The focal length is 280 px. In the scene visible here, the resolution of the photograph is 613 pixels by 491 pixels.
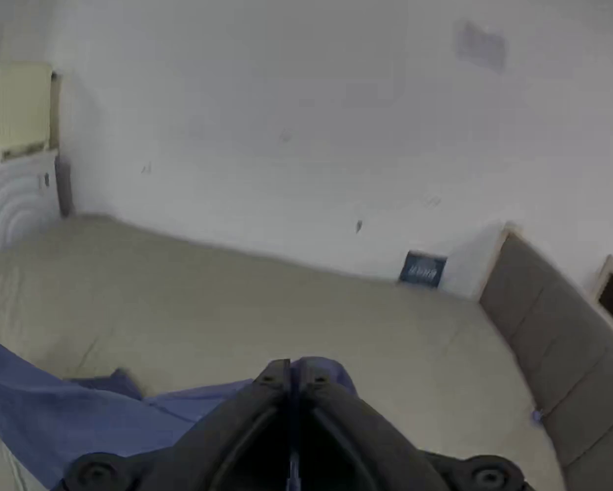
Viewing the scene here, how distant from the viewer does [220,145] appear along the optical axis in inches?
40.78

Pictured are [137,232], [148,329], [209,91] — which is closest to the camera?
[148,329]

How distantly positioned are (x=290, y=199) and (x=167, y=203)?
576mm

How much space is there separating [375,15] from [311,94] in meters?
0.40

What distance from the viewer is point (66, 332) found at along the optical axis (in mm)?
531

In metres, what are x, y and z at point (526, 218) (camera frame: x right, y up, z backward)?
(0.949, 0.112, -0.968)

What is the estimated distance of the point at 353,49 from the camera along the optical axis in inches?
32.80

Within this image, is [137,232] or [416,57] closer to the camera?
[416,57]

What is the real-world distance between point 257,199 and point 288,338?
1.953 feet

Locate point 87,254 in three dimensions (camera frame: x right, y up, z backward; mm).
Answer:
(-854, -37, -875)

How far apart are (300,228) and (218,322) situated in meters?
0.53

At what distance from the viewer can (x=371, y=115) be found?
923mm

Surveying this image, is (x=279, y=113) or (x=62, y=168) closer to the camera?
(x=279, y=113)

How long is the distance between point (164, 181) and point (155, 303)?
2.071 ft

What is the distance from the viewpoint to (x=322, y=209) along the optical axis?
1.08 meters

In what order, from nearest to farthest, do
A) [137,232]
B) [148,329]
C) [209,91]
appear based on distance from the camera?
1. [148,329]
2. [209,91]
3. [137,232]

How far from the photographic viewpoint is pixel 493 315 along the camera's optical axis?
2.848ft

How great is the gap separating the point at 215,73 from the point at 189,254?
2.383 ft

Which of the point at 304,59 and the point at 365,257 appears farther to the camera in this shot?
the point at 365,257

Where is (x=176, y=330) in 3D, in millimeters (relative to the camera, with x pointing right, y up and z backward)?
(-340, -224, -664)

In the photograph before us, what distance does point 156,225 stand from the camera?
121.6 cm

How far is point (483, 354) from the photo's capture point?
69.9 centimetres

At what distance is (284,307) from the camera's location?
0.85m
